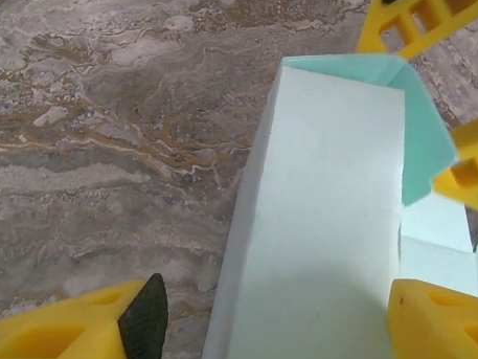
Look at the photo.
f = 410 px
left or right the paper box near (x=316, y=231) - Right
